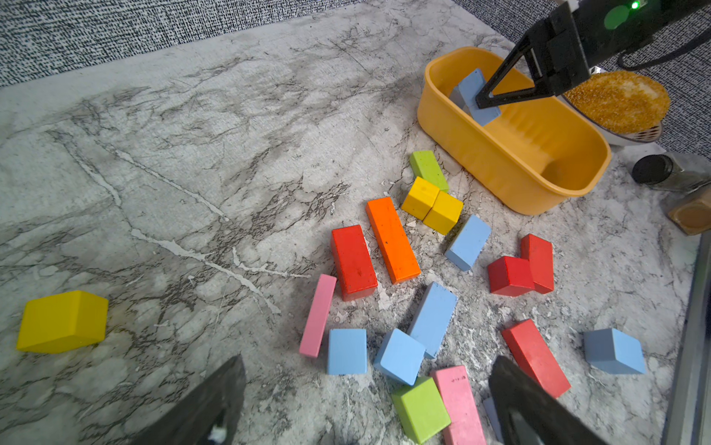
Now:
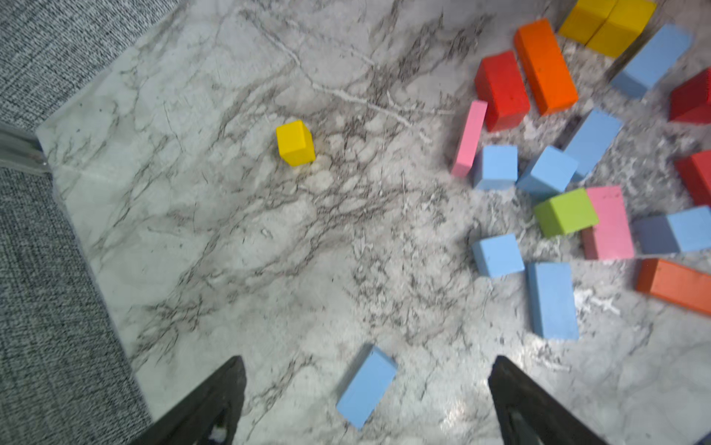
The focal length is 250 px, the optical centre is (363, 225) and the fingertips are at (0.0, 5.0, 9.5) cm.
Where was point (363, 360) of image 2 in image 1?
out of view
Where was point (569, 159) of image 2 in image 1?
[416, 343]
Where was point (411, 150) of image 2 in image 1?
[254, 323]
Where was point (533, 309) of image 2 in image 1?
out of view
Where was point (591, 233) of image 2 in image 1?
[448, 429]
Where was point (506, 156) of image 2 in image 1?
[353, 342]
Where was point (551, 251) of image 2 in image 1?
out of view
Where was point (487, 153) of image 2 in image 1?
[333, 339]
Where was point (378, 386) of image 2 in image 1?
out of view
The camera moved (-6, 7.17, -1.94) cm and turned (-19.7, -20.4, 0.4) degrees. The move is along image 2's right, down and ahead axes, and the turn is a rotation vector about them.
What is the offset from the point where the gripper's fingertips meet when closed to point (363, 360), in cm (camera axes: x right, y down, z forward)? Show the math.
In image 1: out of view, so can't triangulate
Depth by eye ≈ 23.8 cm
Right of the camera ≈ 0.0 cm
Down from the camera ≈ 12.0 cm
Offset = (right, down, depth) − fingertips = (0.0, 12.0, 23.8) − (0.0, 5.0, 9.5) = (0.0, 7.0, 14.3) cm
Is that point where the fingertips would close? no
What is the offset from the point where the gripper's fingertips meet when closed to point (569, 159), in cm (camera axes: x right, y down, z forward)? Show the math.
In image 1: (416, 343)
Lens distortion: small, but non-square pixels can throw off triangulation
Depth by eye ≈ 20.9 cm
Right of the camera ≈ 17.3 cm
Down from the camera ≈ -5.3 cm
Offset = (right, down, depth) − fingertips = (17.3, -5.3, 20.9) − (0.0, 5.0, 9.5) = (17.3, -10.3, 11.4) cm
Is that point where the fingertips would close? no
